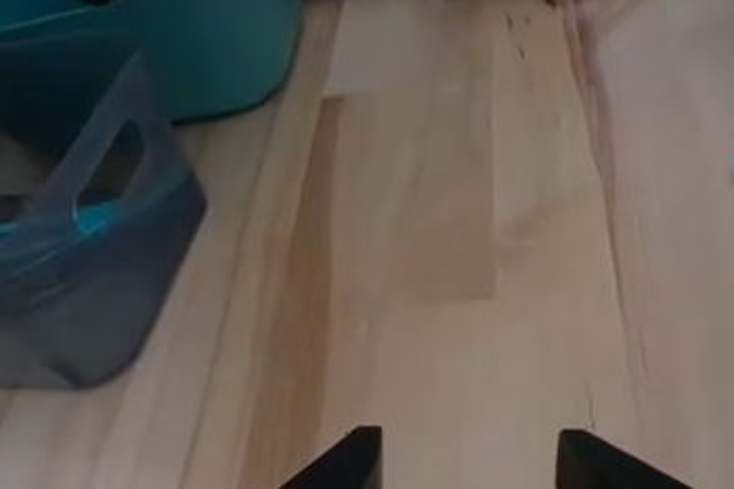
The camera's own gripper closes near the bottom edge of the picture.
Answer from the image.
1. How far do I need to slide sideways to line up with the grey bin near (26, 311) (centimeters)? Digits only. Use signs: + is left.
15
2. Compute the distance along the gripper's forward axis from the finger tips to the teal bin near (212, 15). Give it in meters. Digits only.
0.27
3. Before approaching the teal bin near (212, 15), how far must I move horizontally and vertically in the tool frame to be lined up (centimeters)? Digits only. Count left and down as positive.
[11, -10]
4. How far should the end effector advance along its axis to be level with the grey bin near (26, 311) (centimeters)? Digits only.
14
